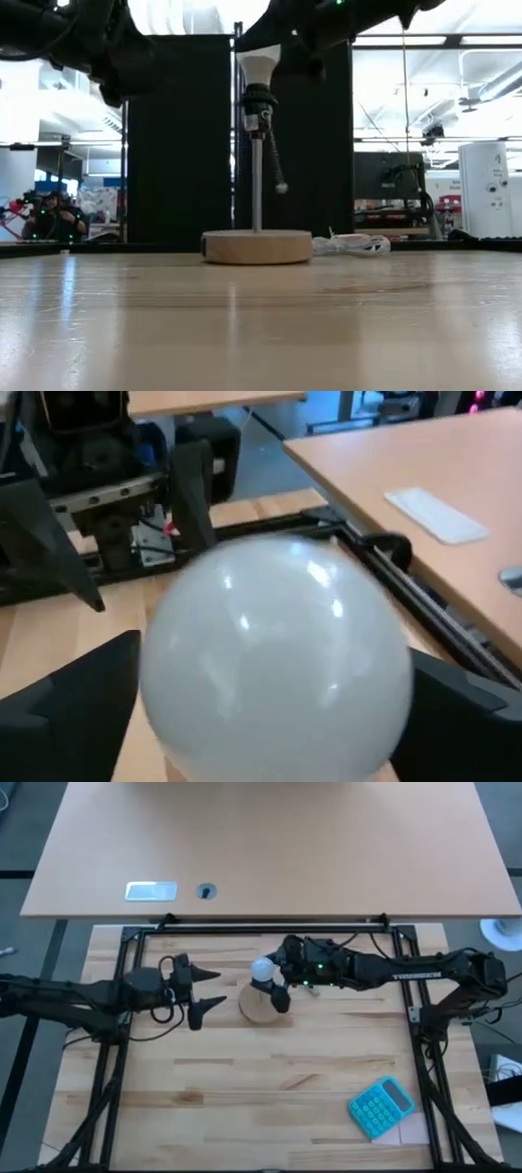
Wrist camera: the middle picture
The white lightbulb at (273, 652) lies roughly 4 centimeters from the fingertips.
